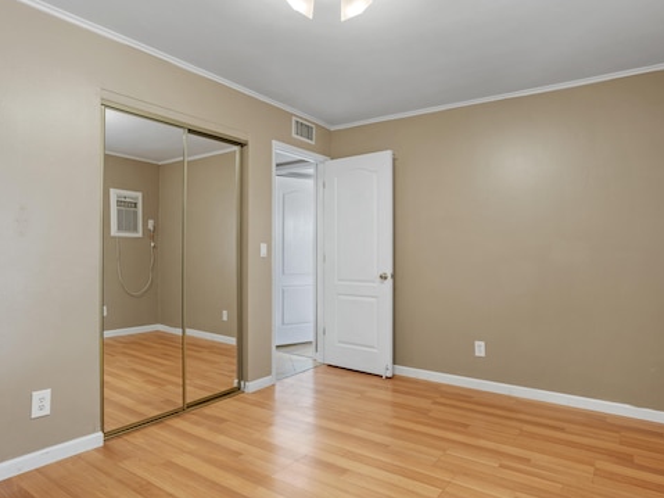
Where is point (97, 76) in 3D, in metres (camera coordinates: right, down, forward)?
(-1.43, -1.05, 2.55)

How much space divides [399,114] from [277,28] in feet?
6.15

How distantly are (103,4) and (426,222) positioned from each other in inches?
116

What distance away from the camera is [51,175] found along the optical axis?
2333 millimetres

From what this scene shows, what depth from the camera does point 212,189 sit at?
335cm

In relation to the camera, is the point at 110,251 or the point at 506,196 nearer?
the point at 110,251

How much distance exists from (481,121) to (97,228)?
317 centimetres

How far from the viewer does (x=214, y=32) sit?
261cm

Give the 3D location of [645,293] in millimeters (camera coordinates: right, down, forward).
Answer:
(2277, 326, 3030)

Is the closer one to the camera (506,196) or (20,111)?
(20,111)

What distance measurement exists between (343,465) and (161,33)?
2822 mm

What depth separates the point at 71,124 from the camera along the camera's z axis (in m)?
2.42

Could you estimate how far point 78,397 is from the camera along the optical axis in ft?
7.92

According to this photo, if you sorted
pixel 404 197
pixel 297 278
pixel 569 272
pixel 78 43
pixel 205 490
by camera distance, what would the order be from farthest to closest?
pixel 297 278 > pixel 404 197 > pixel 569 272 > pixel 78 43 > pixel 205 490

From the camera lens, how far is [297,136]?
4138 millimetres

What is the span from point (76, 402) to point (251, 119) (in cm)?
249

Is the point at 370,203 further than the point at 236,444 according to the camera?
Yes

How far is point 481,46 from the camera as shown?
2.79m

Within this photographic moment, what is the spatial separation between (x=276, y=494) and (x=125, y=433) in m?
1.26

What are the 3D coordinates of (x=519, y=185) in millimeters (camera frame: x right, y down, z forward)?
(1580, -534, 3540)

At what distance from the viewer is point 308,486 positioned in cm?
209

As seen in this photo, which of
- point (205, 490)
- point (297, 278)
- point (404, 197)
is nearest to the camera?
point (205, 490)

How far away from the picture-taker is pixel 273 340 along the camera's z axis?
3.77m
